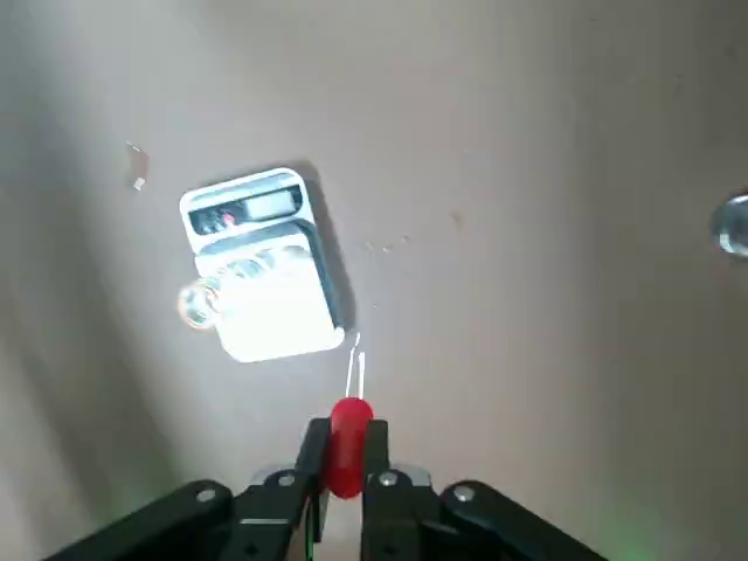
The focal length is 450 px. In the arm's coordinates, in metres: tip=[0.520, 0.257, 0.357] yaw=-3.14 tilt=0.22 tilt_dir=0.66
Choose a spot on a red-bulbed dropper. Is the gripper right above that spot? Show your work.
Red-bulbed dropper: pixel (350, 447)
Going straight down, the gripper lands at: (350, 440)
Gap right in the picture ≈ 0.004 m
Gap up in the picture ≈ 0.008 m
Picture right, in the arm's axes = (cos(yaw), sin(yaw)) = (cos(-3.14), sin(-3.14)) = (-1.000, -0.002)
Picture up, in the arm's axes = (-sin(yaw), cos(yaw)) = (0.002, -1.000)
Move = gap right × picture right + gap up × picture up = 0.004 × (-1.000, -0.002) + 0.008 × (0.002, -1.000) = (-0.004, -0.008) m
Target = tip + move = (0.520, 0.257) + (-0.004, -0.008) = (0.516, 0.249) m
Distance to move = √((-0.004)² + (-0.008)²) = 0.009 m
Lined up (within 0.02 m)? 0.009 < 0.02, so yes
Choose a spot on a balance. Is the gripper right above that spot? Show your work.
Balance: pixel (274, 316)
Going straight down, the gripper lands at: (350, 440)
Gap right in the picture ≈ -0.165 m
Gap up in the picture ≈ -0.071 m, ignoring height (the point only appears above the landing spot because of the viewpoint)
Picture right, in the arm's axes = (cos(yaw), sin(yaw)) = (cos(-3.14), sin(-3.14)) = (-1.000, -0.002)
Picture up, in the arm's axes = (-sin(yaw), cos(yaw)) = (0.002, -1.000)
Move = gap right × picture right + gap up × picture up = -0.165 × (-1.000, -0.002) + (-0.071) × (0.002, -1.000) = (0.165, 0.071) m
Target = tip + move = (0.520, 0.257) + (0.165, 0.071) = (0.685, 0.328) m
Distance to move = √(0.165² + 0.071²) = 0.180 m
Lined up (within 0.02 m)? 0.180 ≥ 0.02, so no
